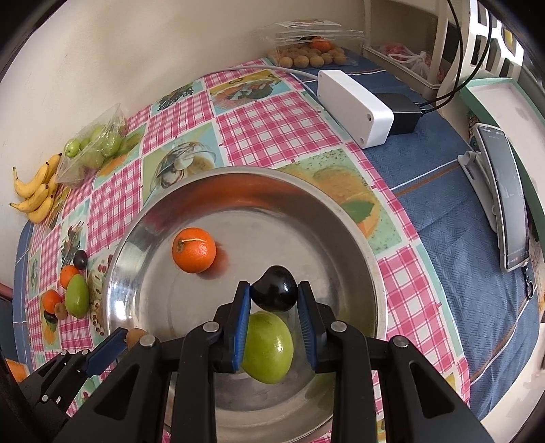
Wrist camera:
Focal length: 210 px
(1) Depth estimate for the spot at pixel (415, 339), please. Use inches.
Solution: 4.7 in.
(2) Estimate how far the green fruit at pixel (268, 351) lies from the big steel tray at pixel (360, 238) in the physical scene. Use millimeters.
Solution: 91 mm.
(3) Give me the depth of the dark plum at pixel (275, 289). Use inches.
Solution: 4.3 in.
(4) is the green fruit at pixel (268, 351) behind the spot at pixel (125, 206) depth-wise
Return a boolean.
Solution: False
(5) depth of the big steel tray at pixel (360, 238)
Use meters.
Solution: 0.127 m.
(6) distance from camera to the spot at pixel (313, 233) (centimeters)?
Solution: 15.7 cm.
